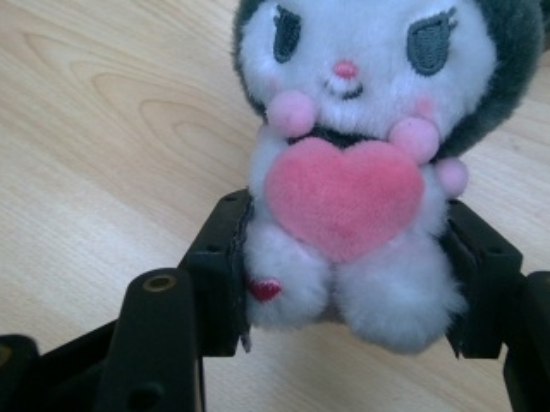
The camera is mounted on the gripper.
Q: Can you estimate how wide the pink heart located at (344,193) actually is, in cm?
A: 2.9 cm or so.
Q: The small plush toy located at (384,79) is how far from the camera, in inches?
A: 3.0 in.
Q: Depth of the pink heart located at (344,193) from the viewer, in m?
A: About 0.076 m.
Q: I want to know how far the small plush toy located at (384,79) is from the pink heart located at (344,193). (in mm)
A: approx 25 mm
